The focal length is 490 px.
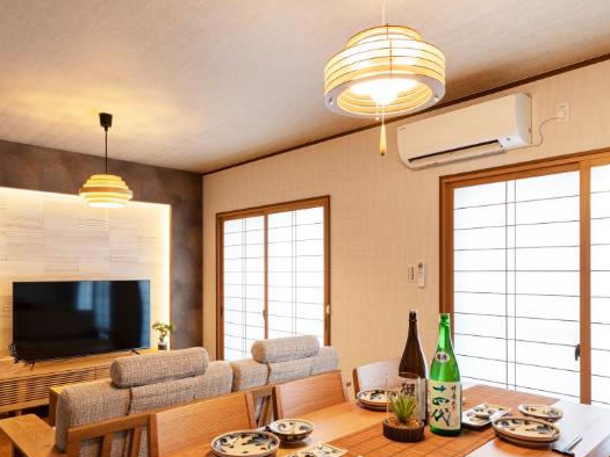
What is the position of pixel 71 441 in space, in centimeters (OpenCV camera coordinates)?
(-104, 95, 199)

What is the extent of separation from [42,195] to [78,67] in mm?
2287

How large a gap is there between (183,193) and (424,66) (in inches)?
184

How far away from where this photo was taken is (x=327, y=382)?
2173mm

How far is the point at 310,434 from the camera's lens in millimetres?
1679

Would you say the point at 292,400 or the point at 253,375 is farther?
the point at 253,375

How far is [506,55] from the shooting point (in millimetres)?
3100

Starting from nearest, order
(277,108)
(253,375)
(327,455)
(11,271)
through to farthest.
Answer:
(327,455) < (253,375) < (277,108) < (11,271)

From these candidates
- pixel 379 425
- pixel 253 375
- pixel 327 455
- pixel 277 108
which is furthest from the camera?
pixel 277 108

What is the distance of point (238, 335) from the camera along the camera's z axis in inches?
223

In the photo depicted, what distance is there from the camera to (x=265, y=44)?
286cm

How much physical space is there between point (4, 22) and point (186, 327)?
4.03 meters

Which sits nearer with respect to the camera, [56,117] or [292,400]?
[292,400]

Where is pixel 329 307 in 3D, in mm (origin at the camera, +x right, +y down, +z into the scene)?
(216, 772, 4502)

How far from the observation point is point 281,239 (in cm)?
516

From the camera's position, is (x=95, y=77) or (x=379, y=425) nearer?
(x=379, y=425)

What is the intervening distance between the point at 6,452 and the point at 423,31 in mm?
4106

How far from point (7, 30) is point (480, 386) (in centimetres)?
308

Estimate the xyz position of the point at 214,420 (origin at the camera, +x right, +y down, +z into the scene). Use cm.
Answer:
(-33, 71, 167)

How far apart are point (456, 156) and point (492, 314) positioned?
1.15 metres

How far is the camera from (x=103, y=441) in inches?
83.6

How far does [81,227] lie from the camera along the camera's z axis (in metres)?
5.14

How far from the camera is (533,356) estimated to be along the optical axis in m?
3.26
